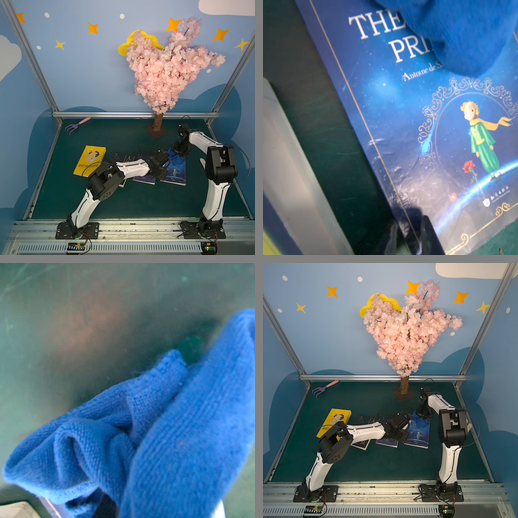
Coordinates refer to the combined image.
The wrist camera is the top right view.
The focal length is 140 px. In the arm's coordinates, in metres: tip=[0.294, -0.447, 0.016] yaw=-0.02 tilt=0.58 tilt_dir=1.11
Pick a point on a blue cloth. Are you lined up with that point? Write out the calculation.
Blue cloth: at (461, 33)
Spot straight below the gripper: (410, 212)
Offset right in the image ~ 0.028 m
Offset up in the image ~ 0.108 m
Image right, in the arm's axes = (cos(yaw), sin(yaw)) = (cos(-0.02), sin(-0.02)) = (1.000, -0.020)
Image up, in the arm's axes = (-sin(yaw), cos(yaw)) = (0.020, 1.000)
Move = offset right * image right + offset up * image up = 0.028 * (1.000, -0.020) + 0.108 * (0.020, 1.000) = (0.030, 0.107) m
New position = tip + move = (0.294, -0.447) + (0.030, 0.107) = (0.324, -0.340) m
Distance to move = sqrt(0.030**2 + 0.107**2) = 0.111 m
Lined up (within 0.02 m)? 0.111 >= 0.02, so no
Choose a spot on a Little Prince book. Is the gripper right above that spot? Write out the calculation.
Little Prince book: at (427, 136)
Spot straight below the gripper: (410, 212)
Offset right in the image ~ 0.013 m
Offset up in the image ~ 0.047 m
Image right, in the arm's axes = (cos(yaw), sin(yaw)) = (cos(-0.02), sin(-0.02)) = (1.000, -0.020)
Image up, in the arm's axes = (-sin(yaw), cos(yaw)) = (0.020, 1.000)
Move = offset right * image right + offset up * image up = 0.013 * (1.000, -0.020) + 0.047 * (0.020, 1.000) = (0.014, 0.047) m
New position = tip + move = (0.294, -0.447) + (0.014, 0.047) = (0.308, -0.400) m
Distance to move = sqrt(0.014**2 + 0.047**2) = 0.049 m
Lined up (within 0.02 m)? 0.049 >= 0.02, so no
